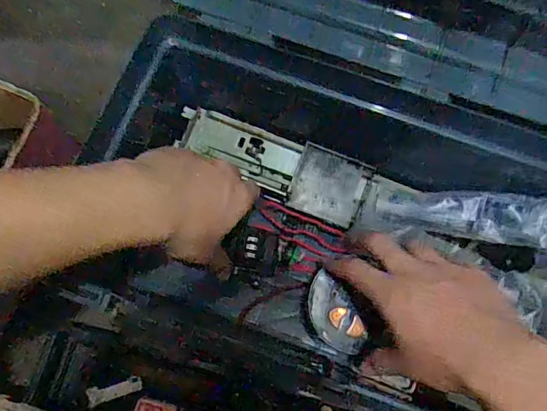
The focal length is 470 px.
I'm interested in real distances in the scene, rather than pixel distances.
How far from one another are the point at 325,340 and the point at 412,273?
13.6 cm

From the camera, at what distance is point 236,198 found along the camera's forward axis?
36.7cm

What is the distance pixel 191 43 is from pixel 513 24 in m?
0.290

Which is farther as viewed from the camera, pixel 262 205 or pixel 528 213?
pixel 262 205

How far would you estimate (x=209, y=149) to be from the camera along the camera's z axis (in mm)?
491

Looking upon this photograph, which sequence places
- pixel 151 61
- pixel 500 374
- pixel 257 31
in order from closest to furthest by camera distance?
1. pixel 500 374
2. pixel 151 61
3. pixel 257 31

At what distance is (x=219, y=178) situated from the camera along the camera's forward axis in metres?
0.352

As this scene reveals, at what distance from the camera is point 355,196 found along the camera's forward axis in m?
0.472

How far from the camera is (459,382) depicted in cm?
29.8

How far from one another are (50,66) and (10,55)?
0.058 meters

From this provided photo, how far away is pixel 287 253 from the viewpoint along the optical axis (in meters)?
0.475

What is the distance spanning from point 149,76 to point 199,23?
0.068 meters

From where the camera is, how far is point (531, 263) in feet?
1.462

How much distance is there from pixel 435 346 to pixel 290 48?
30.9cm

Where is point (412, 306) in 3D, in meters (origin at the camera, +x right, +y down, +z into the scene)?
(0.101, 0.073, 0.339)

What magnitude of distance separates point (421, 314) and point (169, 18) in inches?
12.47

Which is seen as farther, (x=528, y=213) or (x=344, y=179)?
(x=344, y=179)

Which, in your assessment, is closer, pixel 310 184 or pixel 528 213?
pixel 528 213

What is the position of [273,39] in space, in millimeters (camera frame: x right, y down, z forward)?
(0, -163, 457)

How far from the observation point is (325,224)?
0.474 meters

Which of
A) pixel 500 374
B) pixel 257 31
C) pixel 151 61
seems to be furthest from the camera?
pixel 257 31

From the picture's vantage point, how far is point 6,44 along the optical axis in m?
0.630

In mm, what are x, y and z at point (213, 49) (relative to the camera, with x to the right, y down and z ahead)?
(-57, -147, 442)
